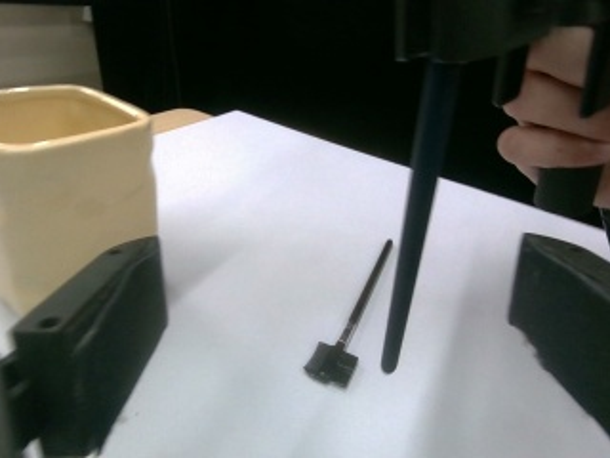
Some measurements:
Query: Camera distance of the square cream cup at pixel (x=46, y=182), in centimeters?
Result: 17.9 centimeters
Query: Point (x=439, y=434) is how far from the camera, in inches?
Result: 8.3 inches
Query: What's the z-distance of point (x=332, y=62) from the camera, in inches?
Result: 37.7 inches
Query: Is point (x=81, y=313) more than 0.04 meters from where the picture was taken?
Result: Yep
